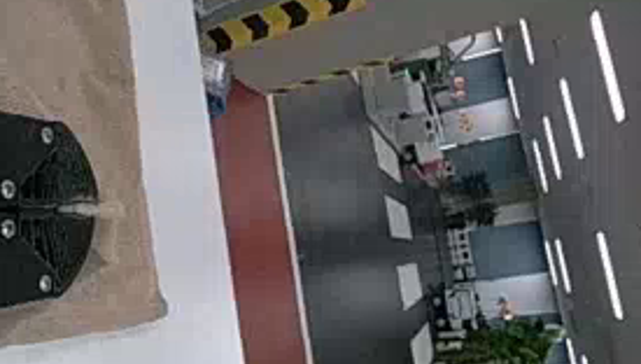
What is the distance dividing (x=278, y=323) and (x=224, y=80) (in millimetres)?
1358

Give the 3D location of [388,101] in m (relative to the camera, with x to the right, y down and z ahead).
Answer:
(0.922, -1.125, 7.340)

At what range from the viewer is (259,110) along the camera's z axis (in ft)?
10.493

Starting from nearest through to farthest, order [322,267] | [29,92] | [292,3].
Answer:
1. [29,92]
2. [292,3]
3. [322,267]

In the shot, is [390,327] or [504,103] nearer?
[390,327]

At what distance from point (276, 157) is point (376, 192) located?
3181 mm

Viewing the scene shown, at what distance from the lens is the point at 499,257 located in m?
11.929

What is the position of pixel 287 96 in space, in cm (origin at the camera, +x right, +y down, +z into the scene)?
(-25.3, -62.5, 376.8)

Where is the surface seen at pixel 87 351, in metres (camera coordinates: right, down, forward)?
(-0.160, 0.116, 0.326)

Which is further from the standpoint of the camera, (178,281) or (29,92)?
(178,281)

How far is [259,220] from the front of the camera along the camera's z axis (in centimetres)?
284.3

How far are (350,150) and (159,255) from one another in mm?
4997

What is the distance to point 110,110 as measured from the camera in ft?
1.234

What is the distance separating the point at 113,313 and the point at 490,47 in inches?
490.68

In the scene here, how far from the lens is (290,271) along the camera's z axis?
3.122m

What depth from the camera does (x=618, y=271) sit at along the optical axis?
726.6cm

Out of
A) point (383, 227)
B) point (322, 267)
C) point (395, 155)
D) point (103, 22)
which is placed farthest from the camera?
point (395, 155)

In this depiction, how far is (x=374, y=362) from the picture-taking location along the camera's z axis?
450.8 centimetres

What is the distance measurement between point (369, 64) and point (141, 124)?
2564mm

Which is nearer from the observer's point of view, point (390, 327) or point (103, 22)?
point (103, 22)

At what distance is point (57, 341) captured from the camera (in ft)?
1.000

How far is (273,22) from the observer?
7.529ft

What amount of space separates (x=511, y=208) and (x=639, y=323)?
5276 millimetres
